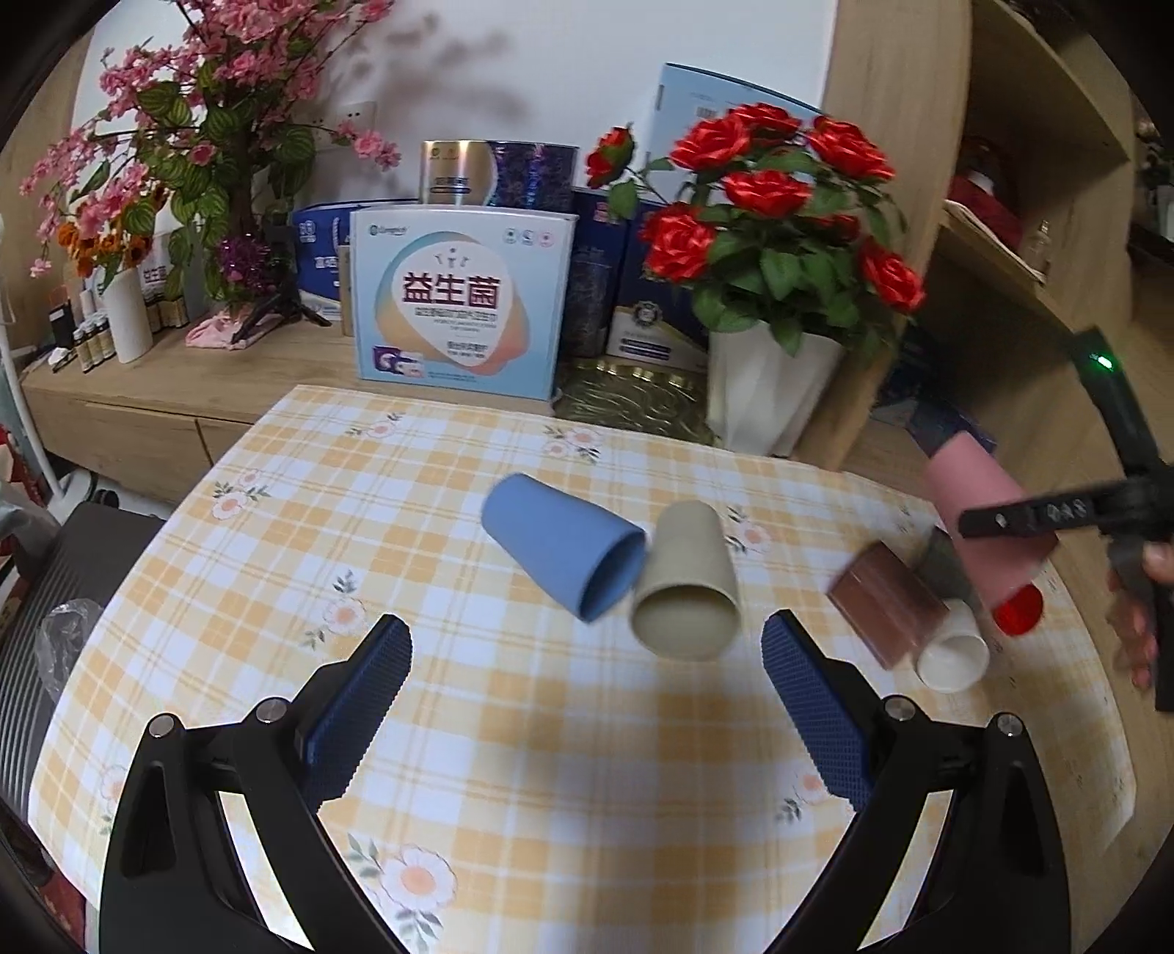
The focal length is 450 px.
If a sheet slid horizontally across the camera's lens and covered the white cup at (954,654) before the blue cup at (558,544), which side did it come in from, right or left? right
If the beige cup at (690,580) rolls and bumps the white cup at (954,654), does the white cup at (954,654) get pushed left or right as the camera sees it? right
